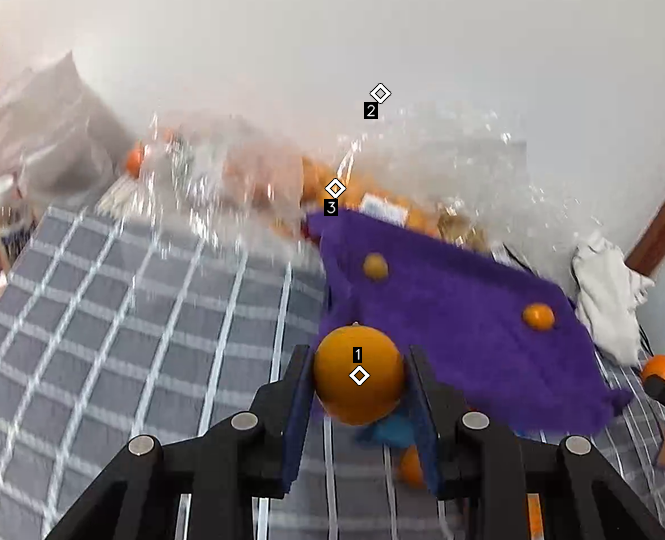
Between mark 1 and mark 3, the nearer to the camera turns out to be mark 1.
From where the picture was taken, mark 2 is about 17 inches away.
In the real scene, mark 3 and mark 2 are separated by 6 inches, point to point.
